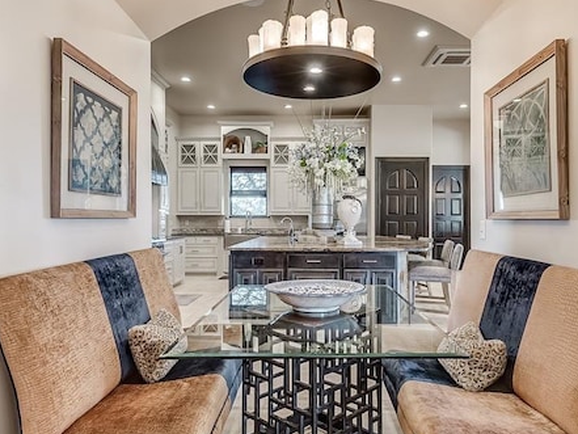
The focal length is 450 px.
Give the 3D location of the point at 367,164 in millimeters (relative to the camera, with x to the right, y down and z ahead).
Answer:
(1370, -918, 7685)

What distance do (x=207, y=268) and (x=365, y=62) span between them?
20.9 feet

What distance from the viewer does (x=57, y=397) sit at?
1.65 m

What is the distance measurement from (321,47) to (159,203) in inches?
193

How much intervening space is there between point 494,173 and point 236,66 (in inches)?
151

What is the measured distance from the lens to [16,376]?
1.58 metres

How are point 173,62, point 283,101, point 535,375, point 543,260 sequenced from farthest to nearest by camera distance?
point 283,101, point 173,62, point 543,260, point 535,375

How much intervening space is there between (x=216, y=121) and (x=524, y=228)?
6.93 metres

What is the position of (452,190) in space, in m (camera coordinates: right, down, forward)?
(3.20, -0.52, 8.58)

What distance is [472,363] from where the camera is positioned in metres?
1.99

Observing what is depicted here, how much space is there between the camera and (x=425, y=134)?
745 cm

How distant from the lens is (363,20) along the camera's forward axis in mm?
4153

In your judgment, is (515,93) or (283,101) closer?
(515,93)

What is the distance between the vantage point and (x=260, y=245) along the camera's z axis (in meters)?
4.17

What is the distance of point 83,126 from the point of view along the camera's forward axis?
2.23 m

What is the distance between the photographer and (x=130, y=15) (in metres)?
2.78

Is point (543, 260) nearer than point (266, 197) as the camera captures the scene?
Yes

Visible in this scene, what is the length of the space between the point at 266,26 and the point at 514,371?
2068 mm

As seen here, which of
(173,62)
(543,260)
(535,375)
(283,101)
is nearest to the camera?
(535,375)

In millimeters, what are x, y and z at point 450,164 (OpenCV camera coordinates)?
(3171, -1036, 8618)

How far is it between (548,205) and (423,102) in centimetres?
571

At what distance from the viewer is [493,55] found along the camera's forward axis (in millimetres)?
2679

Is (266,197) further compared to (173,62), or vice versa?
(266,197)
